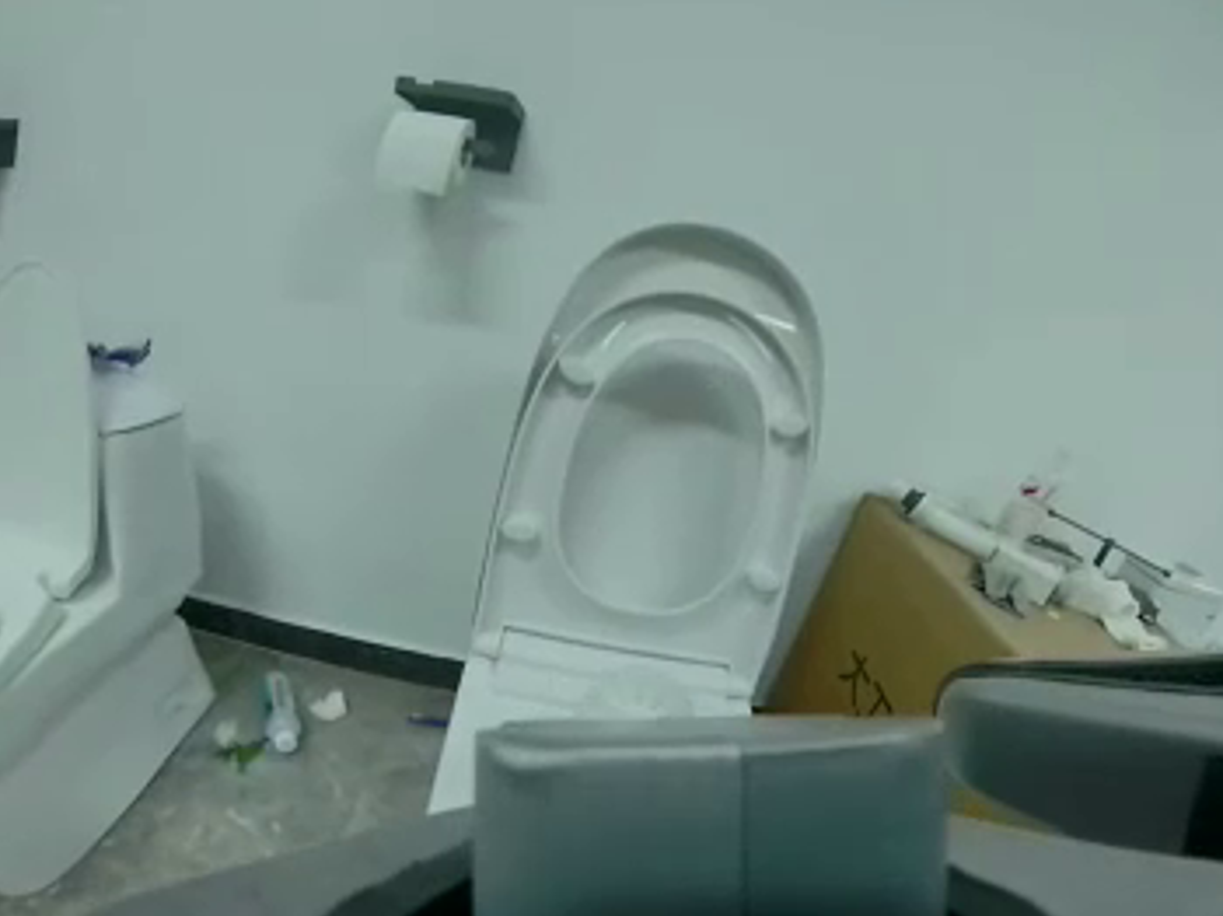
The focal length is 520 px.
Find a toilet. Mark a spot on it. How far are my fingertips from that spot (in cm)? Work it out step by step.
Where the fingertips would meet: pixel (697, 775), depth ≈ 11.0 cm
Toilet: pixel (655, 463), depth ≈ 66.2 cm
Ahead = object depth - fingertip depth = 66.2 - 11.0 = 55.2 cm
Right of the fingertips ≈ -1.5 cm
Down from the fingertips ≈ -14.2 cm
Straight-line distance = √(ahead² + right² + down²) = √(55.2² + (-1.5)² + (-14.2)²) = 57.0 cm
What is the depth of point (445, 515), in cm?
93.3
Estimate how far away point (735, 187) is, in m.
0.717
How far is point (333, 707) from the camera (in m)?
0.972
